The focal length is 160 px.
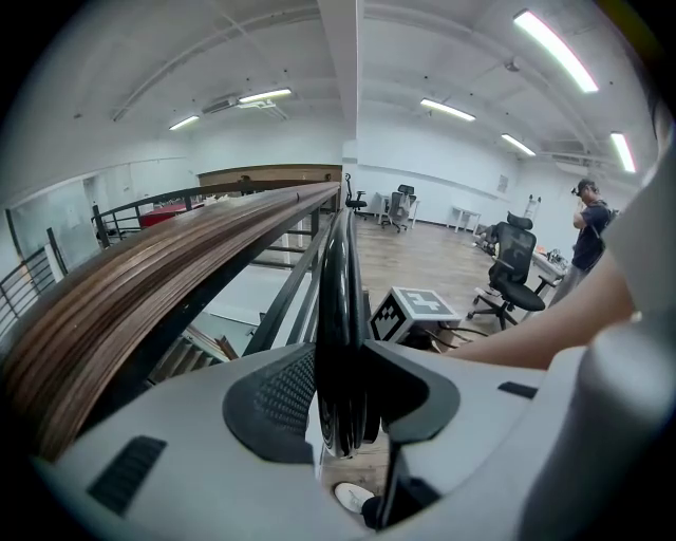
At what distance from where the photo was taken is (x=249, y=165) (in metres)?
3.994

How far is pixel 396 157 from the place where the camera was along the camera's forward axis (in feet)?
12.039

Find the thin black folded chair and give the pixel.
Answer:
(339, 308)

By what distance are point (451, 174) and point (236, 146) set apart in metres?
6.488

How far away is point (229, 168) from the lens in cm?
402.2

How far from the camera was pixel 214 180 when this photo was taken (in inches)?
165.21

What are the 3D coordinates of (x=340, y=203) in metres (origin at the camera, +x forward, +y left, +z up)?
(4.419, -0.045, 1.847)

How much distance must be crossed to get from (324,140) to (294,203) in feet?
15.318

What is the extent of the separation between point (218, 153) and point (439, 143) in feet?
21.855

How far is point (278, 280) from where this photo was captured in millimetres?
1488

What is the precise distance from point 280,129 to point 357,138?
2.153 m

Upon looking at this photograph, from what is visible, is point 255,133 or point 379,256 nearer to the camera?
point 379,256

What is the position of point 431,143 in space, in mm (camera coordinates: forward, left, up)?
(3304, -2506, 3368)

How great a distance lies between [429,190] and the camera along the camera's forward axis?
4.049 meters

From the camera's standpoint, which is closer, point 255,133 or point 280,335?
point 280,335

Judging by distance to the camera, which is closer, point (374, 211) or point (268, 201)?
point (268, 201)

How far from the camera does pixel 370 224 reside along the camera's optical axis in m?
3.828

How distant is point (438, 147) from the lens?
10.922 feet
